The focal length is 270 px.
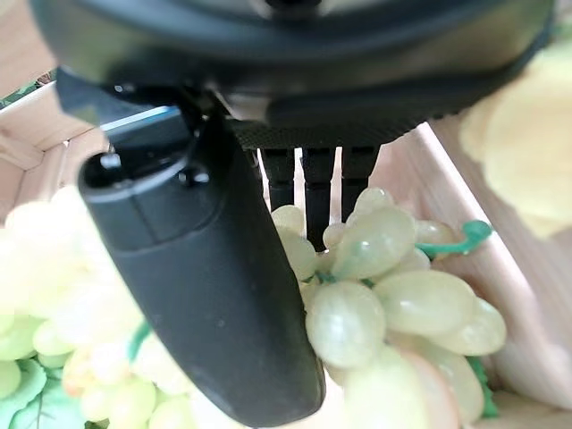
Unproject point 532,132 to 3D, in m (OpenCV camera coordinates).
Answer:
(0.075, -0.027, 0.081)

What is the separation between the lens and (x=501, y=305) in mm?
127

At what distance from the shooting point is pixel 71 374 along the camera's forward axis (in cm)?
11.5

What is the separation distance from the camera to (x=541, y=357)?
112 millimetres

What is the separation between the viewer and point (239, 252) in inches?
2.39

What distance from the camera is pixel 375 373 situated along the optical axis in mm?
74

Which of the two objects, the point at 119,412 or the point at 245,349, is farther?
the point at 119,412

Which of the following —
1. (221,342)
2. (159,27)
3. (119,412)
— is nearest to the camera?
(159,27)

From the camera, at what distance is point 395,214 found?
9.2 cm

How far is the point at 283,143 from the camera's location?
0.269 ft

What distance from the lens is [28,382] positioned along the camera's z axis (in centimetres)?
12.3

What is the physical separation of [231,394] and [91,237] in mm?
67

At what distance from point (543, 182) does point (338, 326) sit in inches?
3.40

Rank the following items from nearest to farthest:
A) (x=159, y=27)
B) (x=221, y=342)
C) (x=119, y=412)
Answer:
1. (x=159, y=27)
2. (x=221, y=342)
3. (x=119, y=412)

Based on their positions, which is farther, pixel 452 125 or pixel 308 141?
pixel 452 125

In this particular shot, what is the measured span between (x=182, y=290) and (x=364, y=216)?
0.068m

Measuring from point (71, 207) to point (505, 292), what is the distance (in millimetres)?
183

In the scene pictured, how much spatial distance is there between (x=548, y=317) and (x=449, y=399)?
74 mm

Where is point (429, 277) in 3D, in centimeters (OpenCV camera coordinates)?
(4.8, 1.9, 8.9)

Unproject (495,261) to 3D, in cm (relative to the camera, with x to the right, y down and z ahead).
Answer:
(10.2, 1.9, 13.1)

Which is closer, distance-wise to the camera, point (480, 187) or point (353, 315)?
point (353, 315)

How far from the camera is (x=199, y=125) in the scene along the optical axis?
0.055 metres
